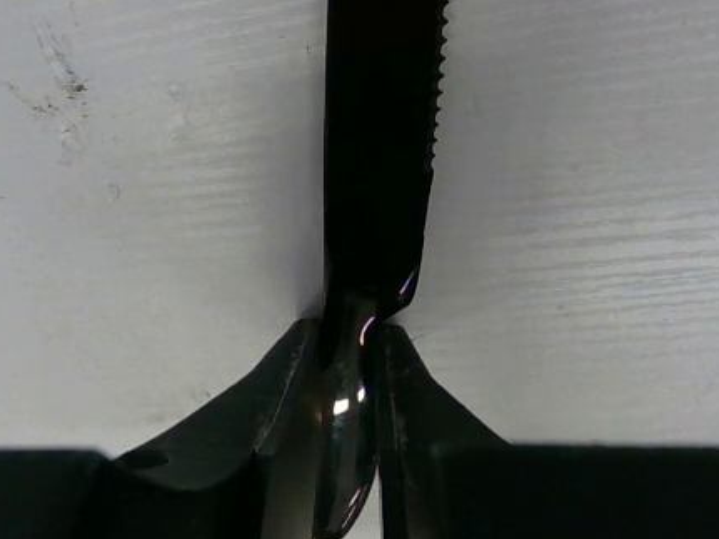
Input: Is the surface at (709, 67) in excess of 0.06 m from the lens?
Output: yes
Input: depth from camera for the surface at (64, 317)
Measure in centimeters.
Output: Estimated at 14.6 cm.
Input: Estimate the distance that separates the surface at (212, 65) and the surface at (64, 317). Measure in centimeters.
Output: Approximately 7.2 cm.
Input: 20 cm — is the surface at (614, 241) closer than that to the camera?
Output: yes
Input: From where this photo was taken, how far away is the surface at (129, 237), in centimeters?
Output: The surface at (129, 237) sits about 13.2 cm away.
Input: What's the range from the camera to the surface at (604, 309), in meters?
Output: Approximately 0.142 m.
